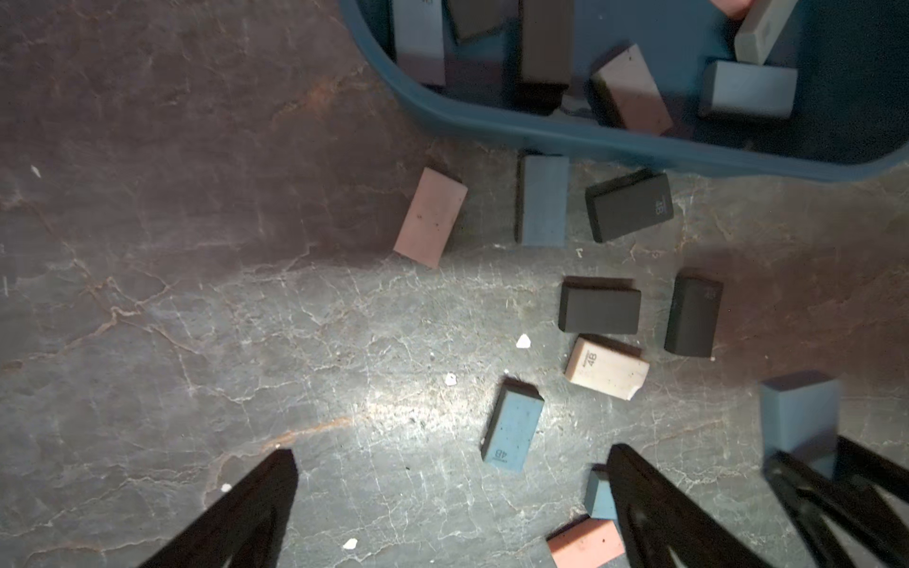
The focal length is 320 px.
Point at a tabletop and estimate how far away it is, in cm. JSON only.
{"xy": [197, 319], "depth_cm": 17.3}
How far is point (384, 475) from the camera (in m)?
0.194
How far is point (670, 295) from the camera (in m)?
0.197
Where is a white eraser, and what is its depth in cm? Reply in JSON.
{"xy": [605, 367], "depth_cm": 18.8}
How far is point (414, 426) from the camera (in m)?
0.192
